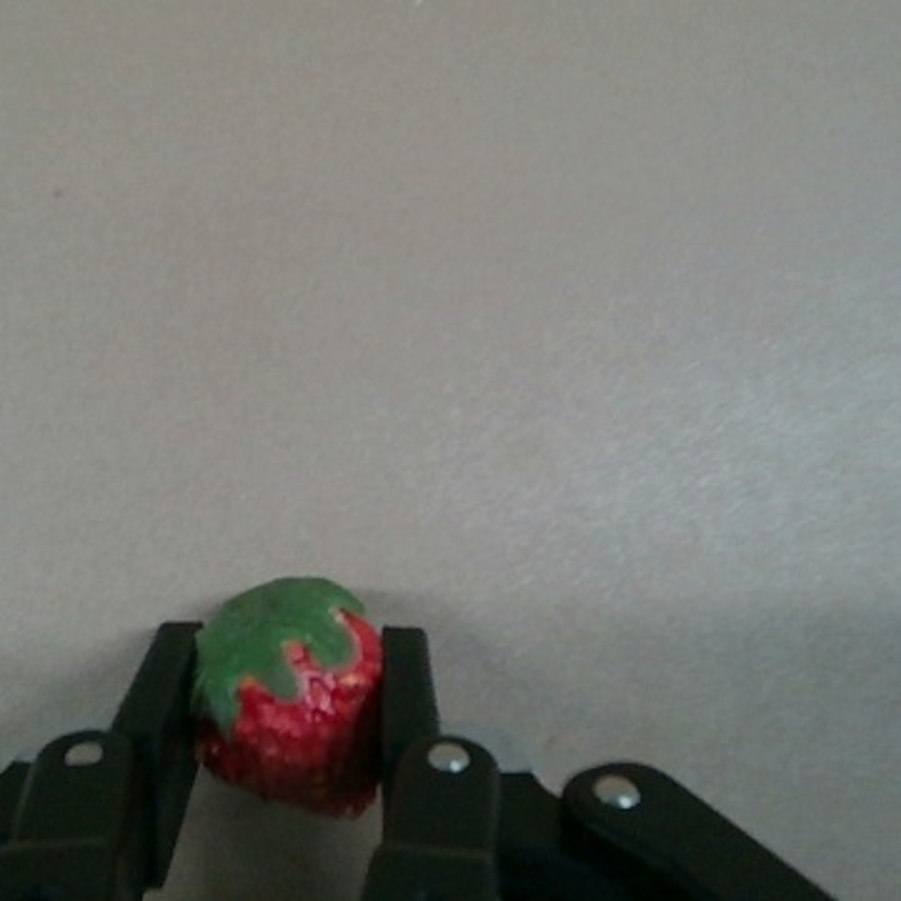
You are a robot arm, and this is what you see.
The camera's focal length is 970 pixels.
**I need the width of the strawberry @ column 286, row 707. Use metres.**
I'd put it at 0.026 metres.

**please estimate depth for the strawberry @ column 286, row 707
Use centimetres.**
Approximately 12.9 centimetres.

